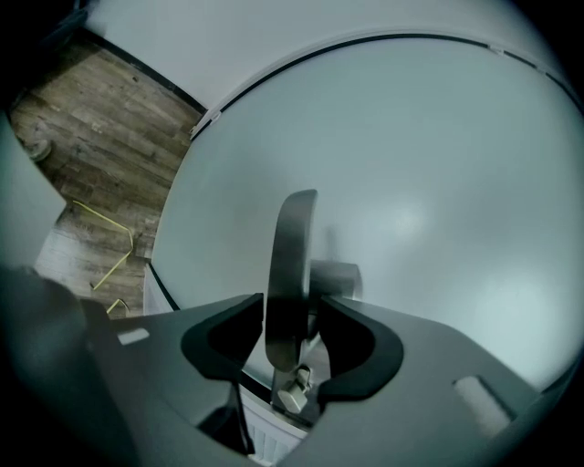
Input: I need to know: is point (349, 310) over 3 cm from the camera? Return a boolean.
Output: true
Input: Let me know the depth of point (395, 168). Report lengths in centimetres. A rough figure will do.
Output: 13 cm
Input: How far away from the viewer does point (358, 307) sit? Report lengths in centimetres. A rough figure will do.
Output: 6 cm
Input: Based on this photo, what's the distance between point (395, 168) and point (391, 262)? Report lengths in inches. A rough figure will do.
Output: 4 in
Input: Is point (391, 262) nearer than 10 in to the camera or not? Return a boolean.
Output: true
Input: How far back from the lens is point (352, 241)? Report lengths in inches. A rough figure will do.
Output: 5 in
